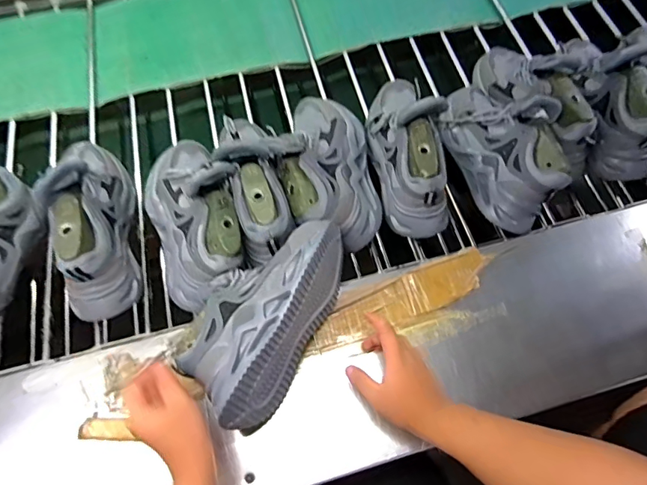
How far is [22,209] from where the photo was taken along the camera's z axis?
0.730 meters

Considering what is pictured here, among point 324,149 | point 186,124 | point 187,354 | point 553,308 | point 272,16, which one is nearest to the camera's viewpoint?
point 187,354

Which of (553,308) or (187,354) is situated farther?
(553,308)

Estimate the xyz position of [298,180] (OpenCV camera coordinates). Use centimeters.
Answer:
(-3.6, -9.1, 68.6)

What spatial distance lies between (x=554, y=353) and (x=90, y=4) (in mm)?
1124

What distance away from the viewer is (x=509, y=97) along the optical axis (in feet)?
2.578

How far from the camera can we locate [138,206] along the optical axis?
0.798 metres

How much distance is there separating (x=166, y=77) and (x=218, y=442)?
67.8cm

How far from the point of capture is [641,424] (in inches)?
25.11

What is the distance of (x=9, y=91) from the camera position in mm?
919

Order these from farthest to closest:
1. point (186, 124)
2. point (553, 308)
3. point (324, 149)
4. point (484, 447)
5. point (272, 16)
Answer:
point (186, 124)
point (272, 16)
point (324, 149)
point (553, 308)
point (484, 447)

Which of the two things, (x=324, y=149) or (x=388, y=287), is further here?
(x=324, y=149)

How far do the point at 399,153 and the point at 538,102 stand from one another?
21.1 cm

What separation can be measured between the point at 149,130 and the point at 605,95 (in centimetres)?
105.7

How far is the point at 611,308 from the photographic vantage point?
0.662 metres

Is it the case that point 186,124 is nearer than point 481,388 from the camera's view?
No

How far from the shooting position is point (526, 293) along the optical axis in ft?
2.141

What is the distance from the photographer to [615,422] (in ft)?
2.168

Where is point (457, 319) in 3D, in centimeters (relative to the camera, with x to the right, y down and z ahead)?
(18.9, 10.8, 64.4)

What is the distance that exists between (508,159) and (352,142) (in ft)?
0.806

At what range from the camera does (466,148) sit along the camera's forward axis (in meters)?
0.752

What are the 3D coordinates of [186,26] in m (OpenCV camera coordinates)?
(-0.276, -0.439, 0.968)

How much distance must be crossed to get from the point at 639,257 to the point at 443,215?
301 millimetres
